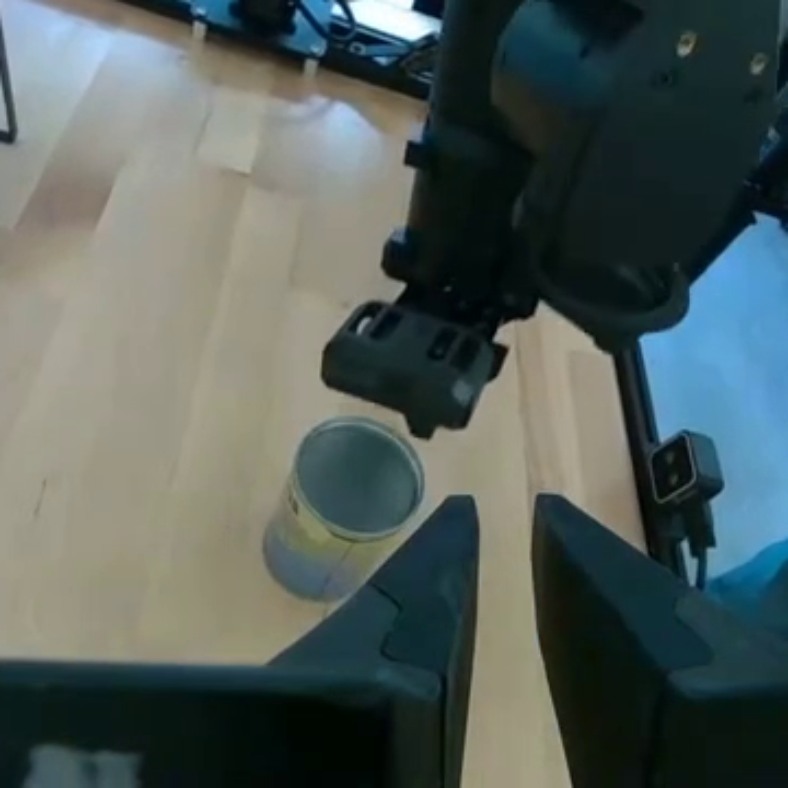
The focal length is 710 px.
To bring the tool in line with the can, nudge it left.
